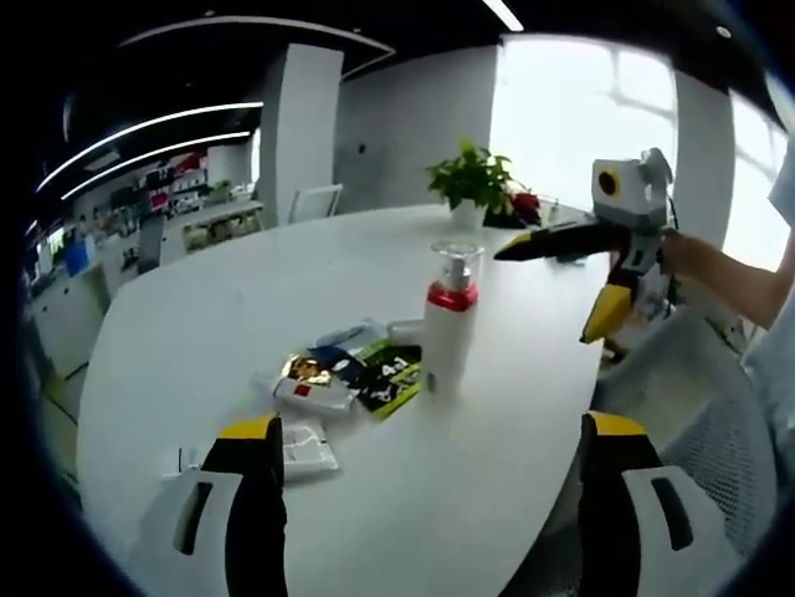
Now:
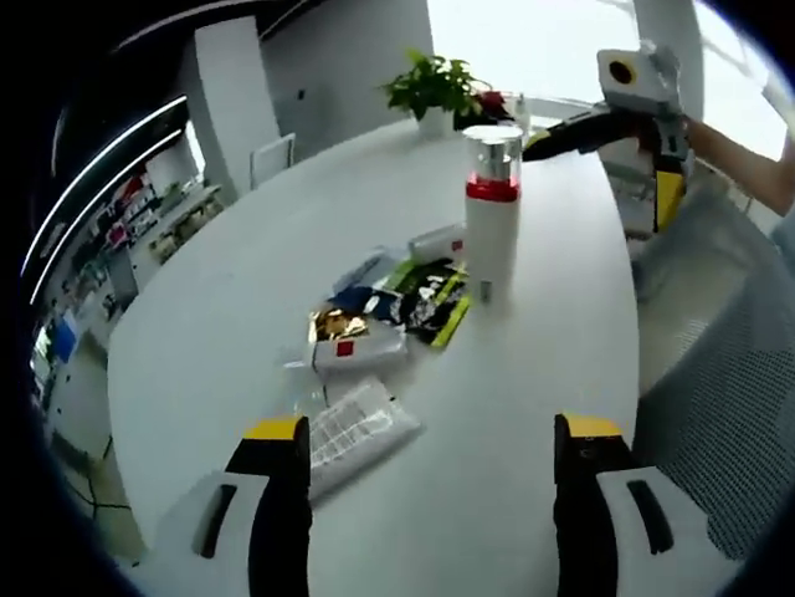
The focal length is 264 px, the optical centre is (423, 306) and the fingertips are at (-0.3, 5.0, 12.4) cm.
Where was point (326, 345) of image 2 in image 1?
[290, 382]
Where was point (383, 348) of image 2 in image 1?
[330, 402]
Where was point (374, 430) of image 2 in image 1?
[298, 460]
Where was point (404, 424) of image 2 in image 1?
[324, 464]
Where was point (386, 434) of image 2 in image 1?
[303, 467]
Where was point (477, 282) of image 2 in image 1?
[426, 373]
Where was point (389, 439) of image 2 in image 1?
[301, 471]
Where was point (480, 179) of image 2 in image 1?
[440, 288]
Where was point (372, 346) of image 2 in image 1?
[323, 396]
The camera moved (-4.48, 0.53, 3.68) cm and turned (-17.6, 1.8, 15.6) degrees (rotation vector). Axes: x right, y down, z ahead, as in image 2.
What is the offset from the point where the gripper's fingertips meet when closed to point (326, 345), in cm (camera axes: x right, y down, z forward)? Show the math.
Match in image 1: (290, 382)
Lens distortion: too large to triangulate
Depth by eye ≈ 21.6 cm
Right of the camera ≈ -8.5 cm
Down from the camera ≈ 3.4 cm
From the fingertips = (right, down, depth) - fingertips = (-8.5, 3.4, 21.6) - (-0.3, 5.0, 12.4) = (-8.2, -1.6, 9.2) cm
Between the fingers? no
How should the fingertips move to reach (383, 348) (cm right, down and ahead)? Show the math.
Match in image 1: (330, 402)
Lens distortion: too large to triangulate
Depth by eye ≈ 20.6 cm
Right of the camera = (x - centre x) * depth / focal length = (383 - 423) * 20.6 / 264 = -3.1 cm
Down from the camera = (y - centre y) * depth / focal length = (348 - 306) * 20.6 / 264 = 3.3 cm
From the fingertips = (right, down, depth) - fingertips = (-3.1, 3.3, 20.6) - (-0.3, 5.0, 12.4) = (-2.8, -1.7, 8.2) cm
Between the fingers? no
